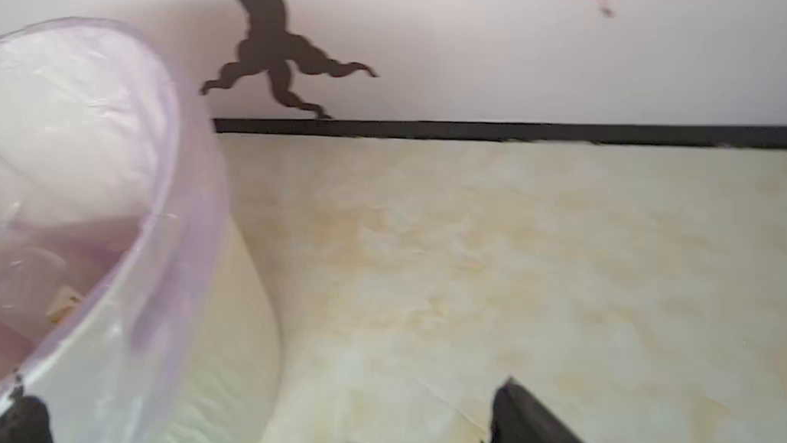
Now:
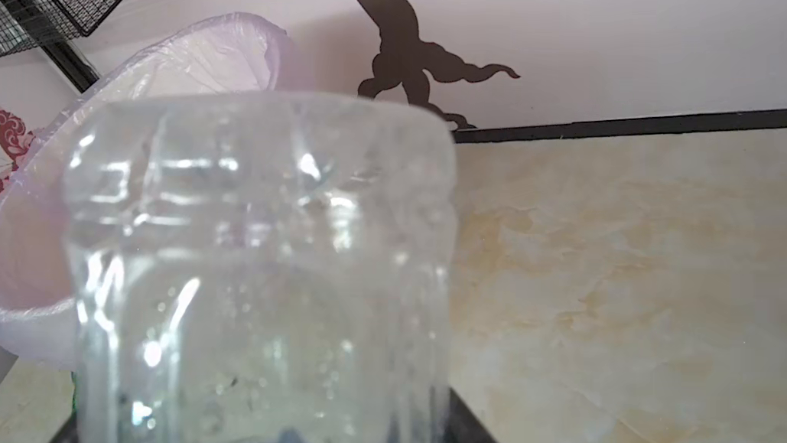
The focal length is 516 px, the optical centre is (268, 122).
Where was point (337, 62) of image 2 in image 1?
[199, 41]
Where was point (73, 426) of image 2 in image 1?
moved
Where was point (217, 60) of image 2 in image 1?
[77, 64]
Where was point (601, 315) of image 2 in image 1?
[444, 313]
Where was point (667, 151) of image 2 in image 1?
[495, 158]
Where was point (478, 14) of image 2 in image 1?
[348, 15]
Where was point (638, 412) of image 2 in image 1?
[473, 401]
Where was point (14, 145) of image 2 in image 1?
out of view
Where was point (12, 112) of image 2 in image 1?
out of view
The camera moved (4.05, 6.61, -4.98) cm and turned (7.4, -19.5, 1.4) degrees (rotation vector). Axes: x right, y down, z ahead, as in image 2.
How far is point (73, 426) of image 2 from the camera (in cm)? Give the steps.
Match in image 1: it moved, so can't triangulate
Depth ~ 8.3 cm
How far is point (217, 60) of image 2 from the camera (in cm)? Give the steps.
Match in image 1: (77, 64)
Lens distortion: small
Corrected for the turn = (77, 64) rotated by (-7.4, 19.5, -1.4) degrees = (261, 135)
Disparity in y = 135 - 60 = 75 px
Pixels from centre = 135 - 122 = 13 px
Depth = (focal length * move down - pixels from centre * move ahead) / disparity = (516 * 6.61 - 13 * (-4.98)) / 75 = (3410.76 - (-64.74)) / 75 = 3475.5 / 75 = 46.3 cm
